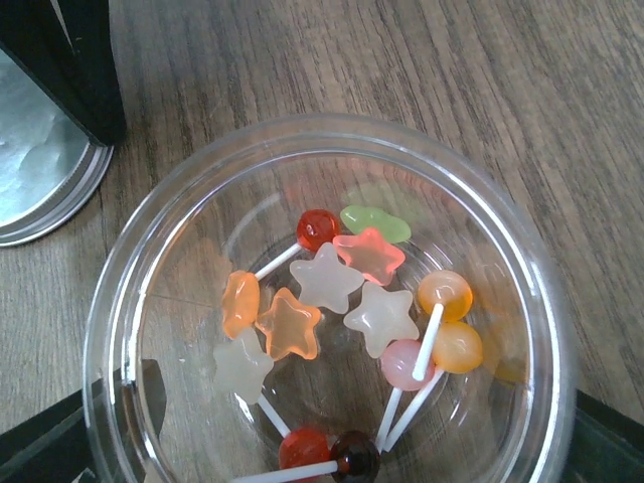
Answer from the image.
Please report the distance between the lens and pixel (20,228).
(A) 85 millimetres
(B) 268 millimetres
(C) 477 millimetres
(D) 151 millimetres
(D) 151 millimetres

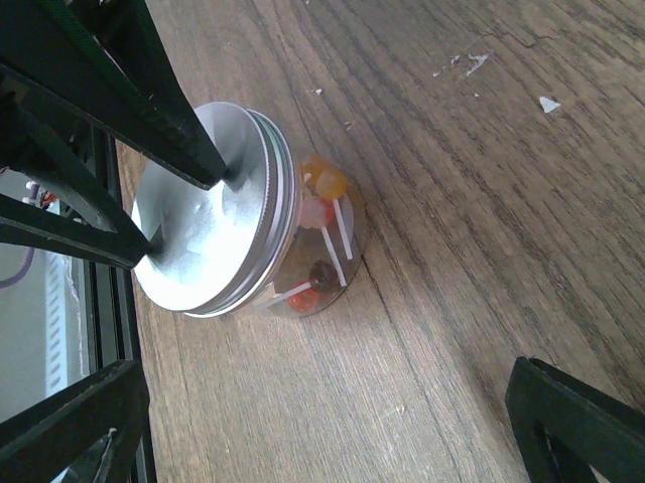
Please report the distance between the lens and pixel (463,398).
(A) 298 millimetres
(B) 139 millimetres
(B) 139 millimetres

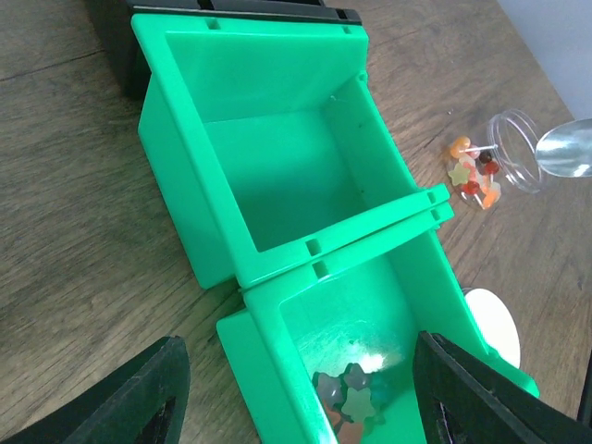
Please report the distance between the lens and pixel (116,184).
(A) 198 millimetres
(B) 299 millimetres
(A) 198 millimetres

